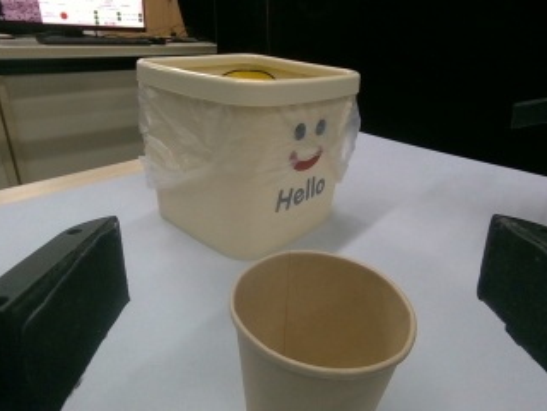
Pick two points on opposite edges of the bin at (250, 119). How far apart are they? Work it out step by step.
Actual size ≈ 19.2 cm
Edge pixels: (144, 160), (350, 153)
Size in pixels = √((350 − 144)² + (160 − 153)²) = 206 px
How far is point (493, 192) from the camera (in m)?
0.474
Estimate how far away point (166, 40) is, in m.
1.824
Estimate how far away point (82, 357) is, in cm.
7.2
